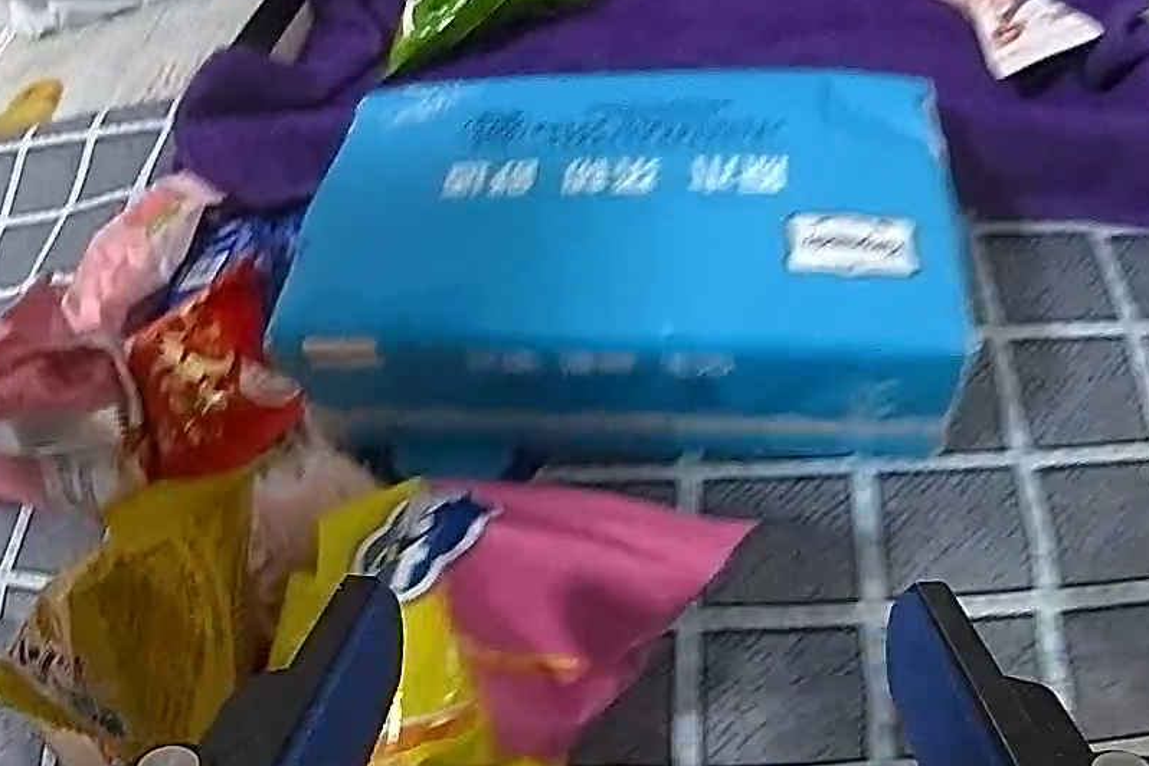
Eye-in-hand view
Input: Width across the blue tissue pack at (x=640, y=265), please.
Output: 9.2 cm
Input: For this image, determine the depth of the blue tissue pack at (x=640, y=265).
Output: 18.2 cm
Input: What's the distance to the yellow chip bag at (x=127, y=655) from the camera position?
Output: 13.9 cm
